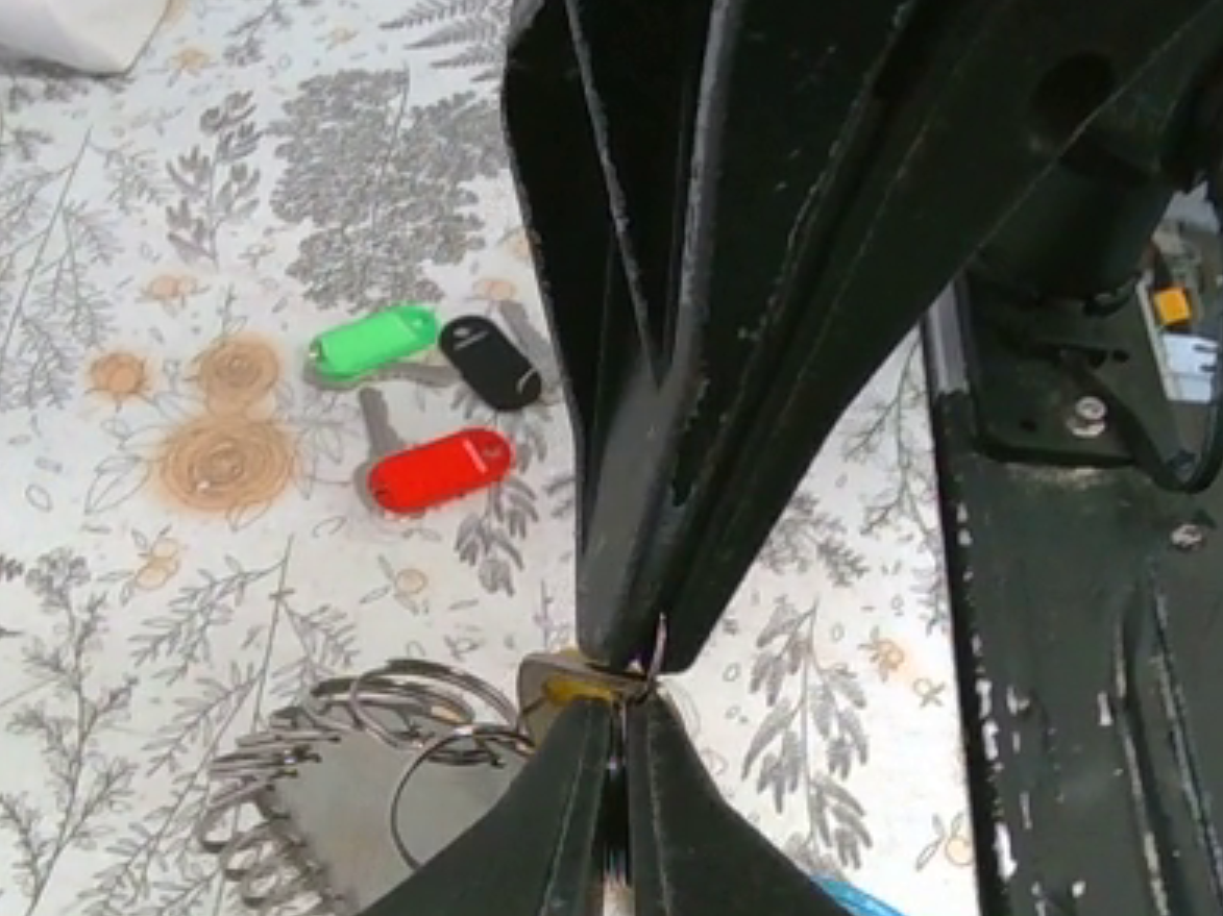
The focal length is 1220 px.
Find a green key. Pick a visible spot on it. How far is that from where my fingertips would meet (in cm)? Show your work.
Where the fingertips would meet: pixel (611, 724), depth ≈ 14.9 cm
Green key: pixel (401, 329), depth ≈ 42.6 cm
Forward = object depth - fingertip depth = 42.6 - 14.9 = 27.7 cm
Right of the fingertips ≈ -8.0 cm
Down from the fingertips ≈ -10.3 cm
Distance = √(forward² + right² + down²) = √(27.7² + (-8.0)² + (-10.3)²) = 30.6 cm
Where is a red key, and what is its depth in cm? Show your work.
Position in the image: (458, 464)
Opposite edges: (374, 494), (510, 447)
Span in the image = √((510 - 374)² + (494 - 447)²) = 144 px
Actual span ≈ 4.7 cm
Distance = focal length × actual span / span in the image = 1220 × 4.7 / 144 = 39.8 cm
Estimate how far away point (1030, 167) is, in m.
0.11
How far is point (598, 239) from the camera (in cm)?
15.5
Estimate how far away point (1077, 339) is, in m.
0.44
